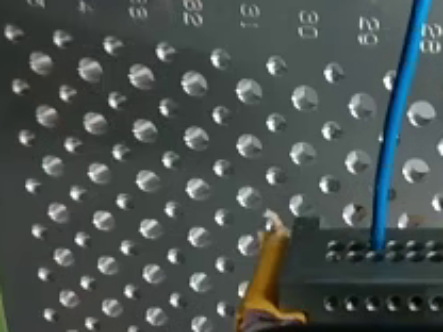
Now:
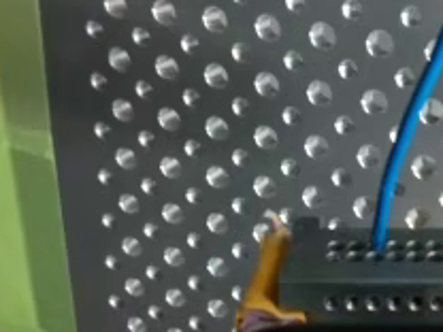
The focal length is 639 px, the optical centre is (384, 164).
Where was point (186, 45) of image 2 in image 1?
[114, 102]
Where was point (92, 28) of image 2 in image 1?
[18, 87]
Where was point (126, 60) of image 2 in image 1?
[55, 116]
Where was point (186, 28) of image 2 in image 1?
[113, 85]
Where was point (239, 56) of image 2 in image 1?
[169, 111]
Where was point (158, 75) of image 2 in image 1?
[88, 130]
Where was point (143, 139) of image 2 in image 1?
[76, 192]
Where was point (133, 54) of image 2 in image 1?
[61, 110]
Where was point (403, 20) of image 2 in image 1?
[327, 76]
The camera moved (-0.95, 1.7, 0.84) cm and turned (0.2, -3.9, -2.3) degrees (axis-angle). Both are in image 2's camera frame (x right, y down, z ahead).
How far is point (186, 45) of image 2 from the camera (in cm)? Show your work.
In image 1: (114, 102)
Lens distortion: small
With the camera's turn undone = (114, 102) rotated by (-0.2, 3.9, 2.3) degrees = (167, 96)
Parallax in y = 96 - 45 = 51 px
Pixels from centre = 96 - 164 = -68 px
Depth = (focal length × move down - pixels from centre × move ahead) / parallax = (639 × 1.7 - (-68) × 0.84) / 51 = (1086.3 - (-57.12)) / 51 = 1143.42 / 51 = 22.4 cm
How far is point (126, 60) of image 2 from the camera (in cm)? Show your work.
In image 1: (55, 116)
Lens distortion: small
With the camera's turn undone = (55, 116) rotated by (-0.2, 3.9, 2.3) degrees = (110, 108)
Parallax in y = 108 - 60 = 48 px
Pixels from centre = 108 - 164 = -56 px
Depth = (focal length × move down - pixels from centre × move ahead) / parallax = (639 × 1.7 - (-56) × 0.84) / 48 = (1086.3 - (-47.04)) / 48 = 1133.34 / 48 = 23.6 cm
